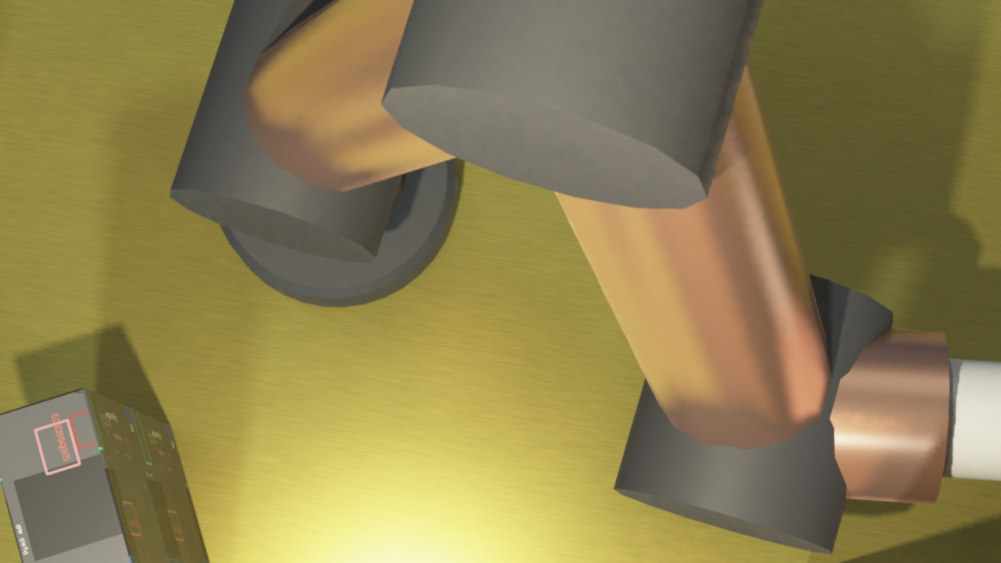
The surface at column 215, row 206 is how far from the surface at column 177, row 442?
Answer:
17.5 centimetres.
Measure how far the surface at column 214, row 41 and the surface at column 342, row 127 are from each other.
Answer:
30.4 centimetres.
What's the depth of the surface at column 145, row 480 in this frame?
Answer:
72.6 centimetres.
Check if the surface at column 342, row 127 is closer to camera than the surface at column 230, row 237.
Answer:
Yes.
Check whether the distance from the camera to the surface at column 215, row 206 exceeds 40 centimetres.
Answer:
Yes.
